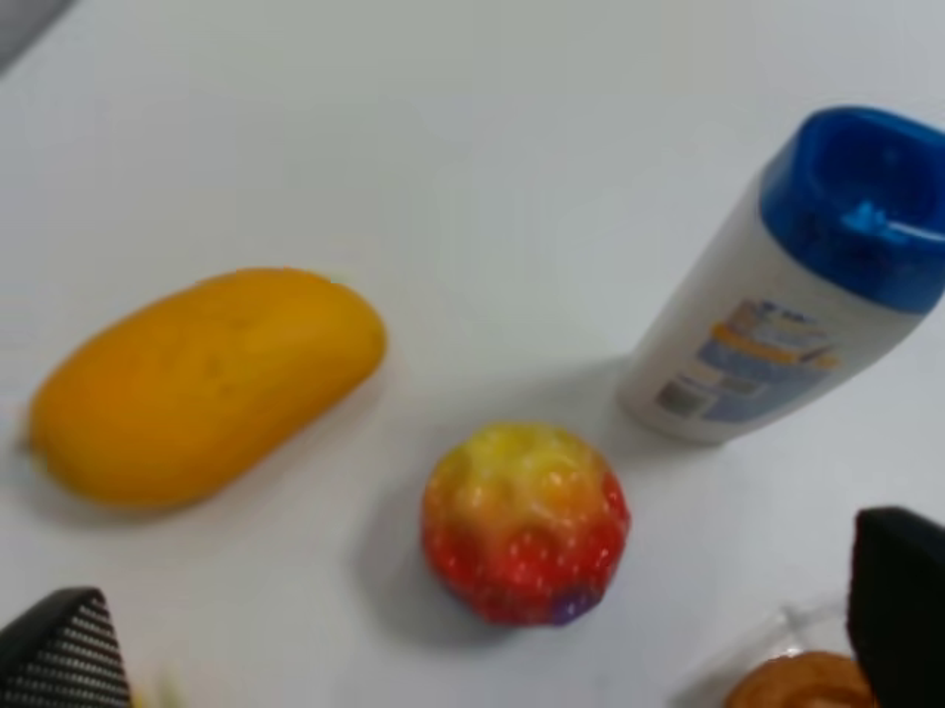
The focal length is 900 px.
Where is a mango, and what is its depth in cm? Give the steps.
Location: (172, 401)
Opposite edges: (60, 480), (340, 286)
Apparent size = sqrt((340 - 60)^2 + (480 - 286)^2) = 341 px
True size: about 10.1 cm
Depth = focal length * true size / apparent size = 900 * 10.1 / 341 = 26.7 cm
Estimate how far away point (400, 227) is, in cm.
35.1
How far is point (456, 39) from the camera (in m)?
0.392
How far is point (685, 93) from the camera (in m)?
0.389
